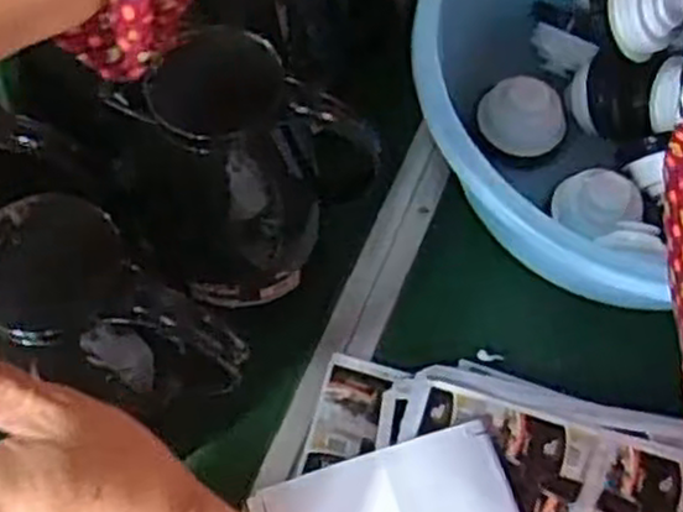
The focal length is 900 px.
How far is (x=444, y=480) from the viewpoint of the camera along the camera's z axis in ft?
1.934

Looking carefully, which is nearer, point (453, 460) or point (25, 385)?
point (25, 385)

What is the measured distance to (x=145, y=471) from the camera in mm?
334

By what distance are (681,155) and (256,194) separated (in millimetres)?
328

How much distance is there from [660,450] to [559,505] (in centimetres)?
8.1

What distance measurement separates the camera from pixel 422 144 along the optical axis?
0.721 meters

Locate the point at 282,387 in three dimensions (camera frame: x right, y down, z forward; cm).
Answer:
(-4.2, 9.5, 65.7)

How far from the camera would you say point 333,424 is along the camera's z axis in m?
0.640

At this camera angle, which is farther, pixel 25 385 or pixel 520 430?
pixel 520 430

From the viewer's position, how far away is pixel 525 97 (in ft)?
2.340

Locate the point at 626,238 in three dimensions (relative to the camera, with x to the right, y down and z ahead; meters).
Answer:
(0.206, -0.013, 0.645)

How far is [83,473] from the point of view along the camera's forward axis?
0.318m

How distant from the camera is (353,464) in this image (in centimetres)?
58.5

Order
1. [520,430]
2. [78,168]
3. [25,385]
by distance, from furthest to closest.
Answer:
1. [520,430]
2. [78,168]
3. [25,385]

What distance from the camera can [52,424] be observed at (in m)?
0.327

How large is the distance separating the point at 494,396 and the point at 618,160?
8.86 inches

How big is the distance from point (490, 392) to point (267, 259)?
0.184 meters

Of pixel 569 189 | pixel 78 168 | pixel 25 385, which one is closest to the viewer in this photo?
pixel 25 385

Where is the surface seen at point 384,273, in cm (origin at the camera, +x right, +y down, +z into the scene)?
(3.3, 1.4, 69.1)

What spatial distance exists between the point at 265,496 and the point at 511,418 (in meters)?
0.176

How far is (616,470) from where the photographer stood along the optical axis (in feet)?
1.974

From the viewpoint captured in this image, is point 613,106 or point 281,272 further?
point 613,106

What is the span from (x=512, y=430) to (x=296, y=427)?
15.1cm
